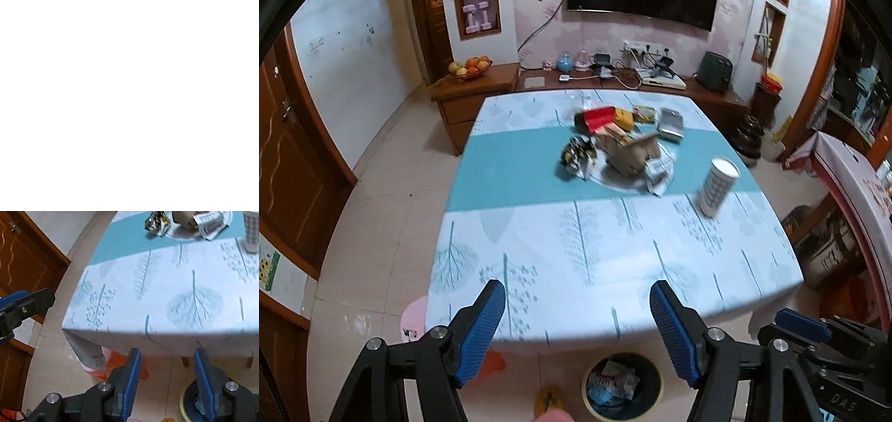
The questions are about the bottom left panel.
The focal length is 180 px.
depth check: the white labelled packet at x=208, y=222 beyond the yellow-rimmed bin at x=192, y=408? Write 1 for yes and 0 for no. 0
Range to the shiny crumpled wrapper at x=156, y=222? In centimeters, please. 40.9 cm
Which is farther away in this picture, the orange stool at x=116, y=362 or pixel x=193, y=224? the orange stool at x=116, y=362
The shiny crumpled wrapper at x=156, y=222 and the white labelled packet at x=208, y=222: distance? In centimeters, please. 14.5 cm
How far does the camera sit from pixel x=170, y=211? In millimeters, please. 468 mm
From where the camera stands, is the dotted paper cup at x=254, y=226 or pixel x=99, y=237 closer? the dotted paper cup at x=254, y=226
